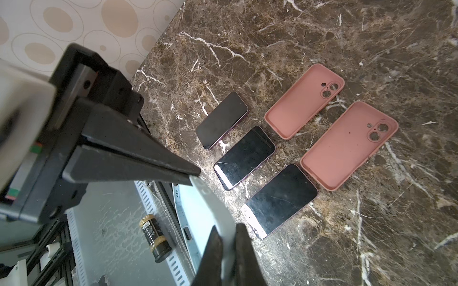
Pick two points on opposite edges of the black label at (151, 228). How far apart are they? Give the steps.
True span ≈ 4.7 cm
Endpoints: (147, 221), (156, 238)
Apparent span = √((156 − 147)² + (238 − 221)²) = 19 px
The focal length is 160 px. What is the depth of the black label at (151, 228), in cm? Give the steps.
Depth = focal length × true span / apparent span = 160 × 4.7 / 19 = 39.6 cm
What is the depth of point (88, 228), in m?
0.558
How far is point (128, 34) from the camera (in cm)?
57.1
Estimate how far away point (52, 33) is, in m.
0.465
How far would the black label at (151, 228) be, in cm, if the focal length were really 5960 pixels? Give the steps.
Depth = focal length × true span / apparent span = 5960 × 4.7 / 19 = 1474.3 cm
